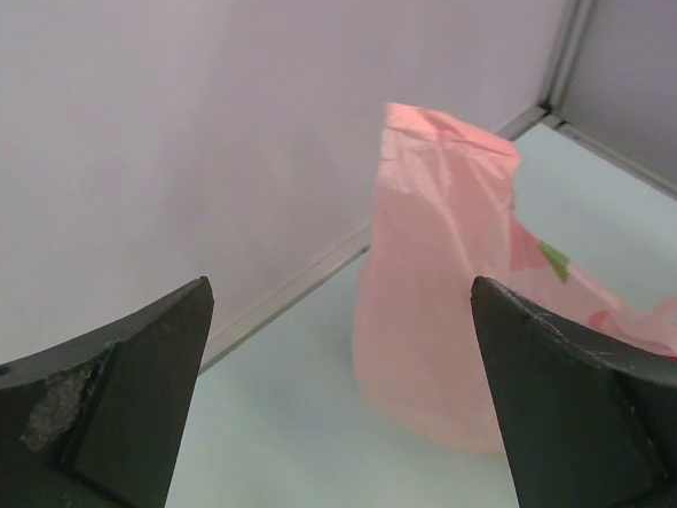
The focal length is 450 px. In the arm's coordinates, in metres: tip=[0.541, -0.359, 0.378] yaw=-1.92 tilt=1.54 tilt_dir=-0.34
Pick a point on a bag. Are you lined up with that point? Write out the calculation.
Bag: at (439, 303)
Spot straight below the gripper: (386, 469)
Error right in the image: about 0.036 m
Error up in the image: about 0.004 m
Image right, in the arm's axes = (cos(yaw), sin(yaw)) = (cos(-1.92), sin(-1.92)) = (-0.342, -0.940)
Image up, in the arm's axes = (-sin(yaw), cos(yaw)) = (0.940, -0.342)
Move = error right * image right + error up * image up = 0.036 * (-0.342, -0.940) + 0.004 * (0.940, -0.342) = (-0.009, -0.035) m
Target = tip + move = (0.541, -0.359) + (-0.009, -0.035) = (0.532, -0.394) m
Length of the move = sqrt((-0.009)^2 + (-0.035)^2) = 0.036 m
Lined up (within 0.02 m)? 0.036 >= 0.02, so no
